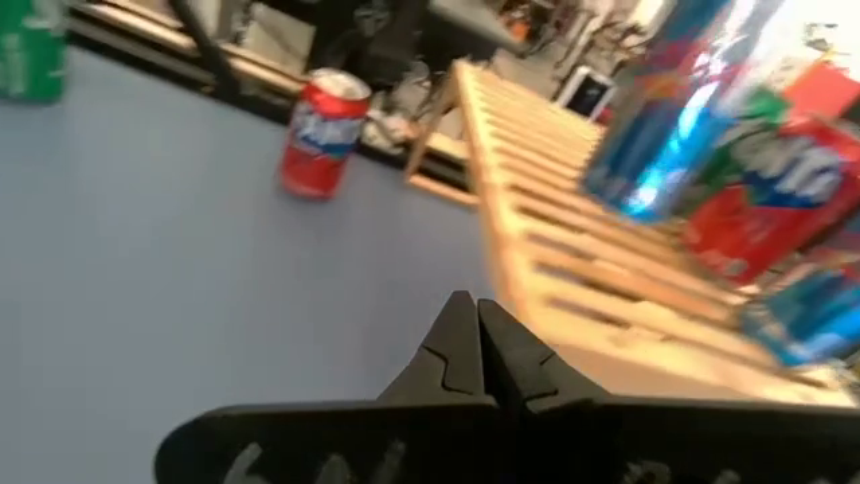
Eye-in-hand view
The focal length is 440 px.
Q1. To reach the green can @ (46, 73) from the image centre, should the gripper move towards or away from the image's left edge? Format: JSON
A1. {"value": "towards"}

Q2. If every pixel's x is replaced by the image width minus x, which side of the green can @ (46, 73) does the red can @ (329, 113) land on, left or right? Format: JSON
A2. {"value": "left"}

